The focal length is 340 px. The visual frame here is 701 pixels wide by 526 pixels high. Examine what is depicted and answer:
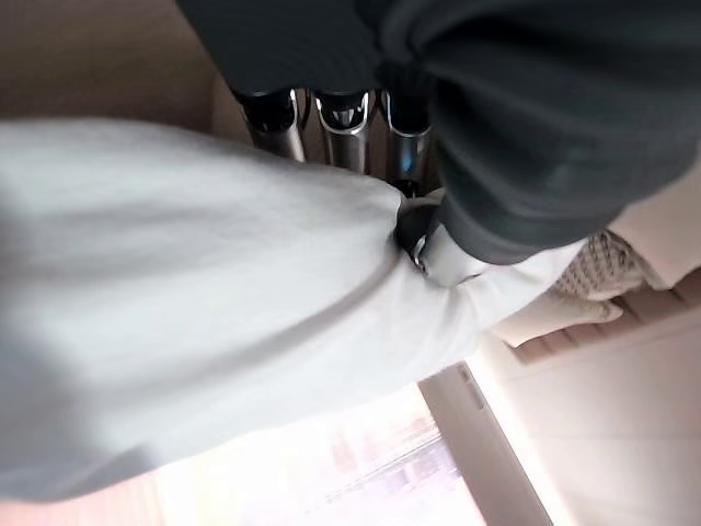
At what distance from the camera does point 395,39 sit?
0.076 meters

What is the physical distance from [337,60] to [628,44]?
0.063m

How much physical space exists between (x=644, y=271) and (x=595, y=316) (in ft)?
0.575

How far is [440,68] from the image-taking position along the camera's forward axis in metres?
0.077

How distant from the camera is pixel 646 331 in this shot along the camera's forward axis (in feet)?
2.926

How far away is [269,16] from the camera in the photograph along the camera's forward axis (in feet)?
0.259

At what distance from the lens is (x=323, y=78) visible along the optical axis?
95 mm

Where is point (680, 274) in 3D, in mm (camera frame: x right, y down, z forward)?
(734, -19, 780)

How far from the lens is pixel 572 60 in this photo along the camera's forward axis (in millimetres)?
75

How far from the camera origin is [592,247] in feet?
2.722

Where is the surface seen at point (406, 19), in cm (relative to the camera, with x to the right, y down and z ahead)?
(1.0, -5.5, 7.2)

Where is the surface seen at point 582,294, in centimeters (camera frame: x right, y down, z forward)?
(59.2, 3.1, 91.1)

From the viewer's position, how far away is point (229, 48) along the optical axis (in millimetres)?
88

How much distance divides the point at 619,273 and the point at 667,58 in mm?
935

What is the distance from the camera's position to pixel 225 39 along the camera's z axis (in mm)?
86
